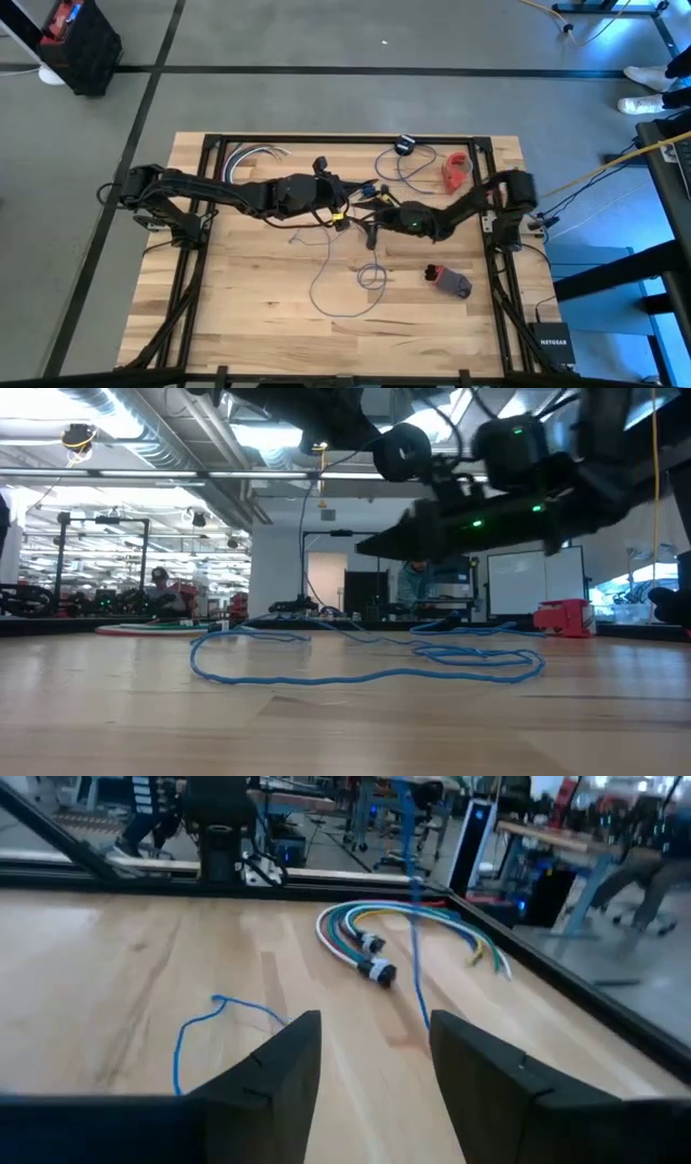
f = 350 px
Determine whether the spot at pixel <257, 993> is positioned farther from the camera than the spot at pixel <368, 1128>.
Yes.
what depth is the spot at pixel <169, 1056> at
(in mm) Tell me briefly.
I'd estimate 230 mm.
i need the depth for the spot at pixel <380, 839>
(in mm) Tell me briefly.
4847 mm, roughly.
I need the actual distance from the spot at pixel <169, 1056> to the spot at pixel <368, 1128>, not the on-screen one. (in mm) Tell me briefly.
Straight line: 138 mm.
